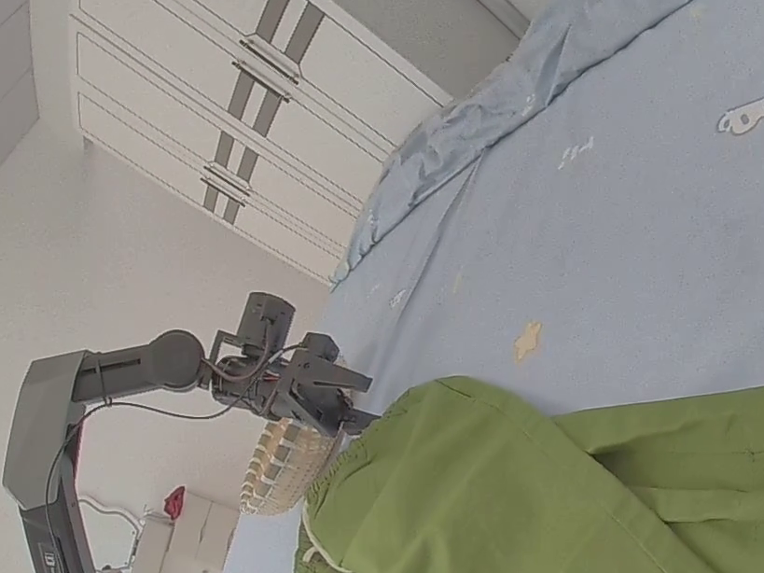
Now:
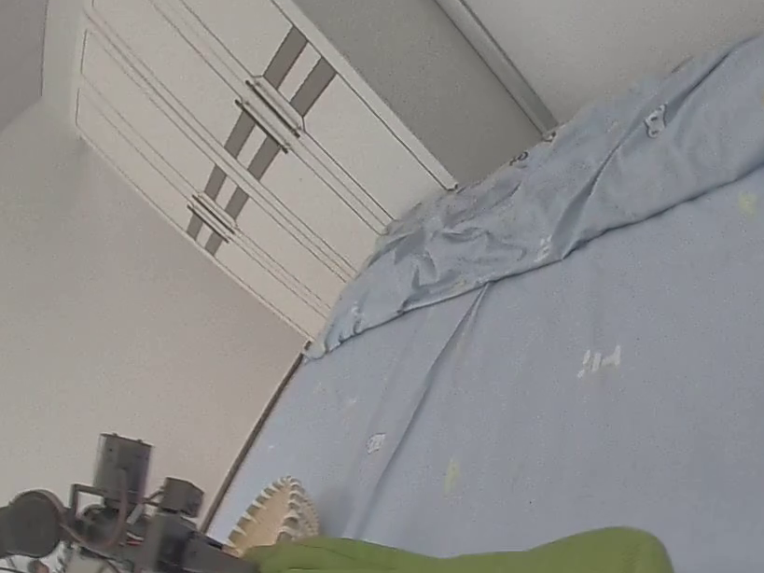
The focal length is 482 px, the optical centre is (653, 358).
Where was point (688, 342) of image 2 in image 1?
[647, 108]
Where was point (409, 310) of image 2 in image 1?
[418, 201]
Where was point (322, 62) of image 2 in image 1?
[309, 7]
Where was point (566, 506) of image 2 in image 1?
[549, 249]
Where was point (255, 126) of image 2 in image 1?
[254, 83]
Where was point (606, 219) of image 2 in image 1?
[580, 61]
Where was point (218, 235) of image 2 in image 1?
[235, 201]
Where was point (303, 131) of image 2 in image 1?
[301, 77]
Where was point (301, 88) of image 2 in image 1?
[293, 36]
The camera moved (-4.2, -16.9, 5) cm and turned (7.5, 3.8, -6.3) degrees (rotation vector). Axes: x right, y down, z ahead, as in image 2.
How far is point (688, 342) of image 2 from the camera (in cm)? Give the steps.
In image 1: (647, 108)
Lens distortion: too large to triangulate
Depth ≈ 41.2 cm
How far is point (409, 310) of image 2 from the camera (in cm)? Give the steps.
In image 1: (418, 201)
Lens distortion: too large to triangulate
Depth ≈ 89.1 cm
